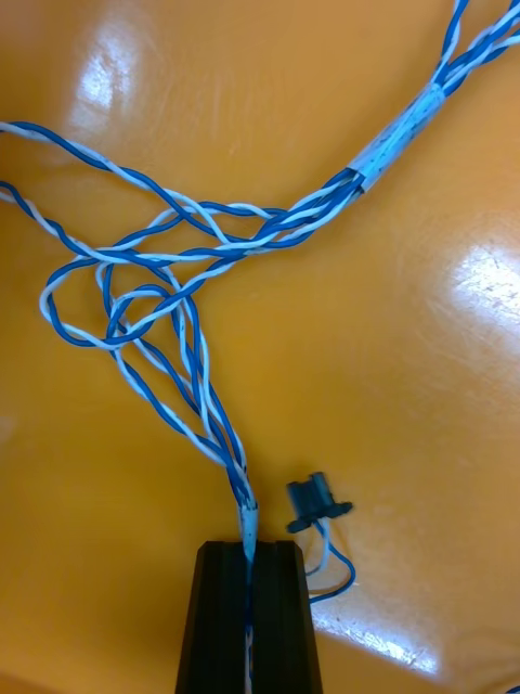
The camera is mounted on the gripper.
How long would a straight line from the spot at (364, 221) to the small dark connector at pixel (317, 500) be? 6.1 cm
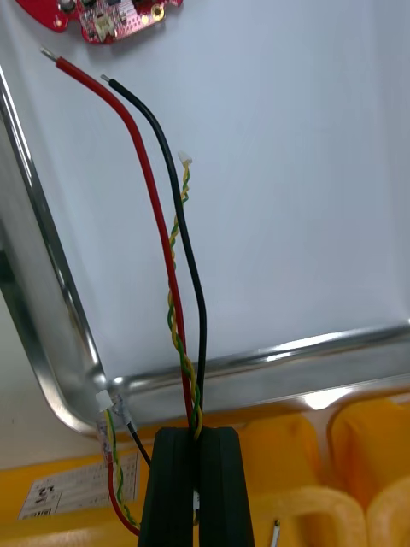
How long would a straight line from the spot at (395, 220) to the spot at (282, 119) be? 8.4 cm
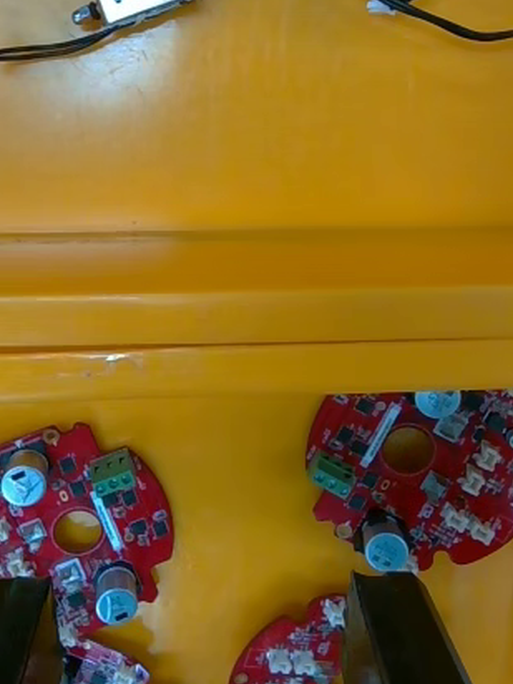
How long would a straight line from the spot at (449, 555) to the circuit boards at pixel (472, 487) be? 3.1 cm
